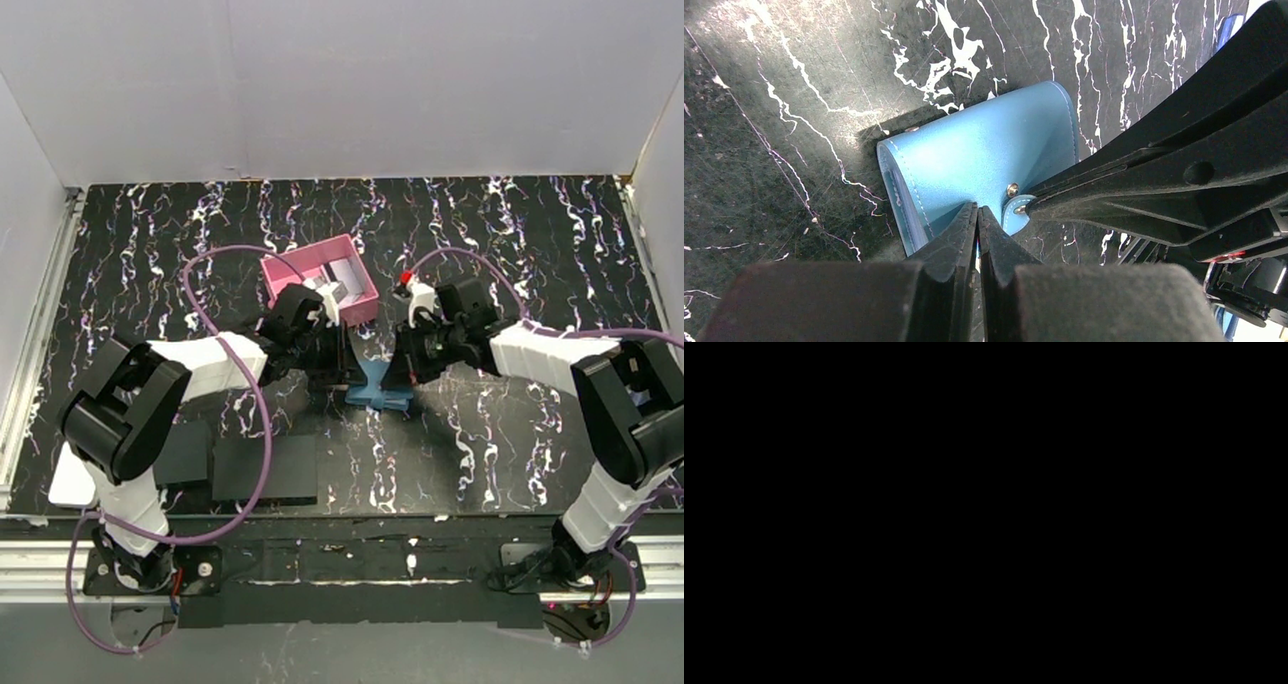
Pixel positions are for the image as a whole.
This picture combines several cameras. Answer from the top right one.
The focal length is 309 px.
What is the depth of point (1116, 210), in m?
0.15
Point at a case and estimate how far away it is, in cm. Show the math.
Location: (983, 152)
Edge pixels: (964, 109), (1002, 214)
Apparent size = √((1002 − 964)² + (214 − 109)²) = 112 px
Physical size ≈ 5.7 cm
Distance = focal length × physical size / apparent size = 309 × 5.7 / 112 = 15.7 cm
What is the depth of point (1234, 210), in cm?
11.8
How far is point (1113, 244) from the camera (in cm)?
33.4
